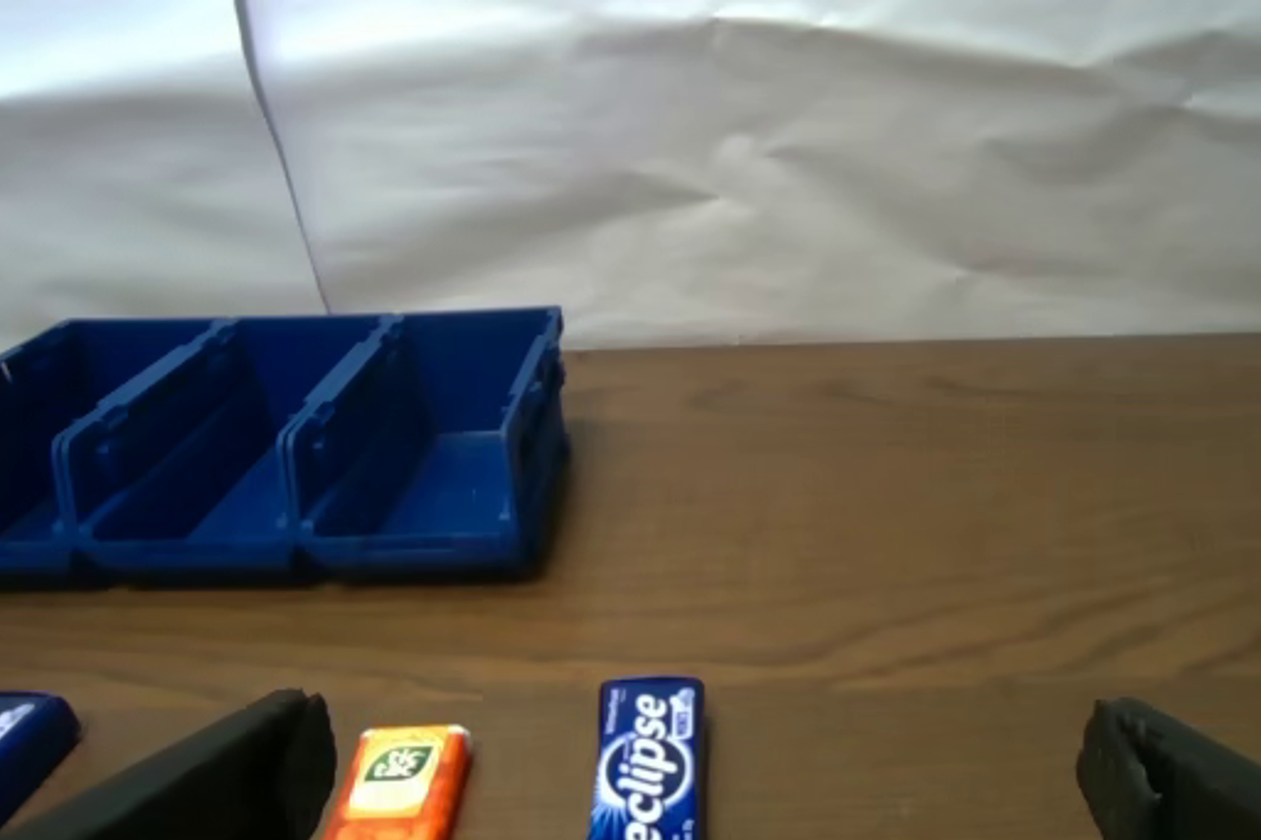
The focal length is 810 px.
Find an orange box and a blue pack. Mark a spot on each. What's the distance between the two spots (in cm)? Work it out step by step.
Orange box: at (392, 816), depth: about 25.8 cm
Blue pack: at (646, 828), depth: about 24.6 cm
Difference in the image plane: about 8.3 cm
Depth difference = 25.8 - 24.6 = 1.2 cm
Straight-line distance = sqrt(difference in the image plane^2 + depth difference^2) = sqrt(8.3^2 + 1.2^2) = 8.4 cm
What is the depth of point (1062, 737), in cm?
29.7
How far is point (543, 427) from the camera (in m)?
0.408
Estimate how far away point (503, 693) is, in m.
0.322
